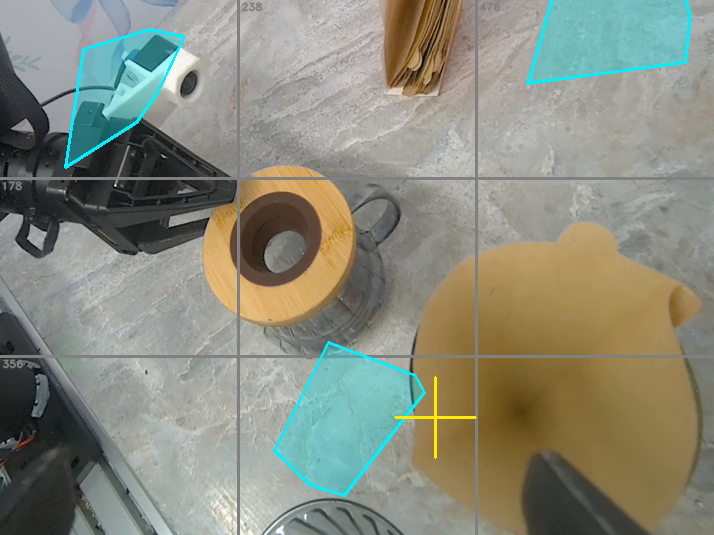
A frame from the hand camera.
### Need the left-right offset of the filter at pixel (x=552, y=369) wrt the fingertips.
110 mm right

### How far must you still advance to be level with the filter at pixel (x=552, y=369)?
About 91 mm

